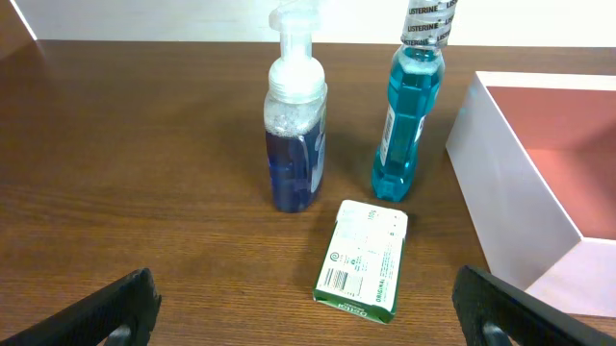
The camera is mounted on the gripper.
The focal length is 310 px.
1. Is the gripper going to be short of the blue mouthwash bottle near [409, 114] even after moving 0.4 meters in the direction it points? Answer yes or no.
no
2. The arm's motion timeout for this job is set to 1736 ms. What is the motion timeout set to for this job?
1736 ms
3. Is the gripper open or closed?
Open
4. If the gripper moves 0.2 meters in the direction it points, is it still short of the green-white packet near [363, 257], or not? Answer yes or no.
no
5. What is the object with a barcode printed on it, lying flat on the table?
A white and green packet
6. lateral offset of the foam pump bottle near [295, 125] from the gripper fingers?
0.009 meters left
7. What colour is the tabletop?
The tabletop is brown.
